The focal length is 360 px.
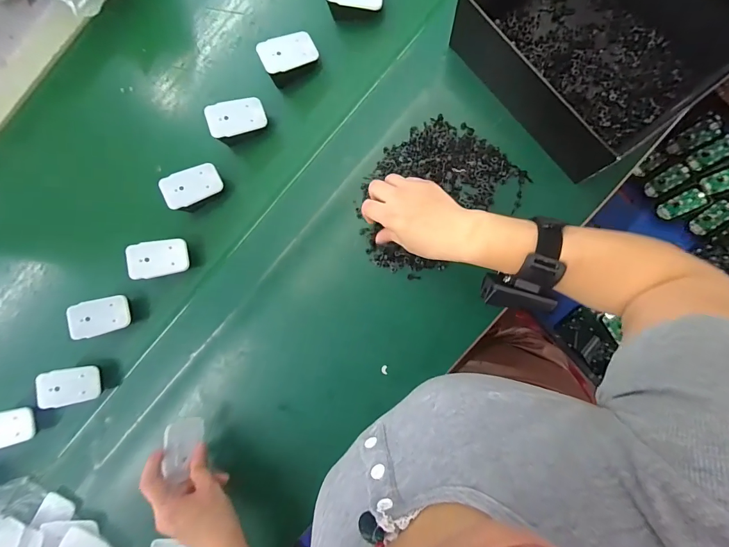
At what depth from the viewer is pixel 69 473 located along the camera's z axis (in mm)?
459

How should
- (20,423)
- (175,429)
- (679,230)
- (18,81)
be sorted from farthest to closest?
(679,230), (18,81), (20,423), (175,429)

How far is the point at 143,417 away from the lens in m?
0.46

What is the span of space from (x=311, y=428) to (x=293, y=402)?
40 mm

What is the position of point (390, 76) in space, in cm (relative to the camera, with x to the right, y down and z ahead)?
(3.3, -25.0, 46.1)

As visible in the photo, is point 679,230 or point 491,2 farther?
point 679,230

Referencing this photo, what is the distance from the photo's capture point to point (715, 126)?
0.55 meters

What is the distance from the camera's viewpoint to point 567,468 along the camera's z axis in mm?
196

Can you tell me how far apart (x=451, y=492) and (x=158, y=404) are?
1.301 feet

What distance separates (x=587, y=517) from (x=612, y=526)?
0.034 ft

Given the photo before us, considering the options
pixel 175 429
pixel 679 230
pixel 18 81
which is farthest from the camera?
pixel 679 230

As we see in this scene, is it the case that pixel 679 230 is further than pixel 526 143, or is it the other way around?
pixel 679 230

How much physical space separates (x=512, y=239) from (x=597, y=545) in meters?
0.23

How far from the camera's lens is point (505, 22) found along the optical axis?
429 millimetres

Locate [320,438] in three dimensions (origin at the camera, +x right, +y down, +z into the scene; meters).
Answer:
(-0.056, 0.212, 0.466)

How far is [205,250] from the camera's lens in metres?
0.48

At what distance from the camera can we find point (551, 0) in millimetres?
424

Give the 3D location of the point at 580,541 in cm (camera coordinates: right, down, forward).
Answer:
(9.6, 11.9, 16.1)

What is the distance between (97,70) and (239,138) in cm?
31.3

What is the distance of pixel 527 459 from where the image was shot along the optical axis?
0.21m

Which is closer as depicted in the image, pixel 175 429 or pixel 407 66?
pixel 175 429

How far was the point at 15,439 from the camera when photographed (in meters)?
0.44
